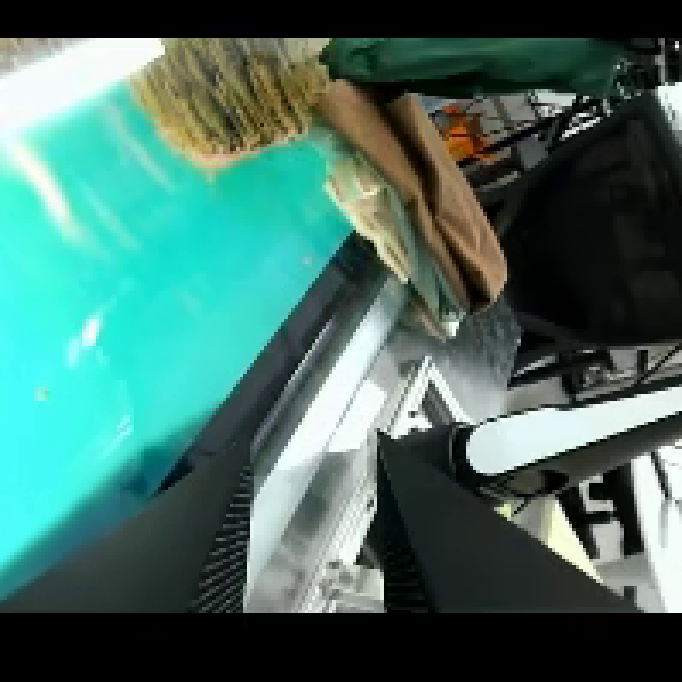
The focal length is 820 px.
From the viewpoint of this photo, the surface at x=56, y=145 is 63 cm away.
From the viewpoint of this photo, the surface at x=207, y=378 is 70 cm away.
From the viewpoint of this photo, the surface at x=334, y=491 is 78 cm away.
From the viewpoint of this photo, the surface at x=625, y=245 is 165 cm away.
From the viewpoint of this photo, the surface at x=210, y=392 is 70 cm away.
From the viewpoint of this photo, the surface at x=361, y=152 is 91 cm away.
